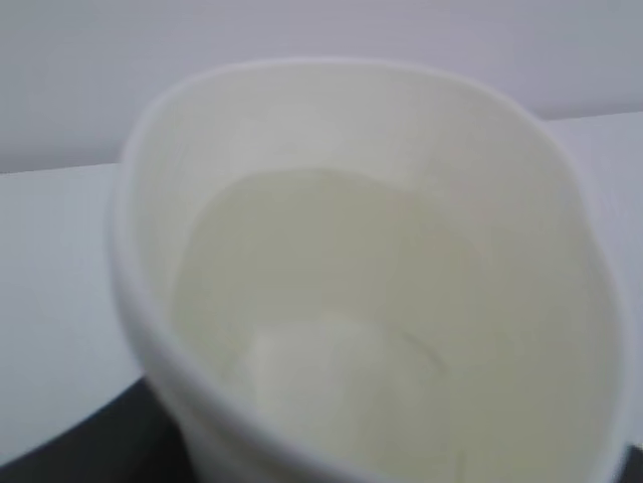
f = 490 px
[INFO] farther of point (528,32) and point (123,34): point (528,32)
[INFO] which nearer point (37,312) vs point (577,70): point (37,312)
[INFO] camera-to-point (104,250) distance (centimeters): 27.3
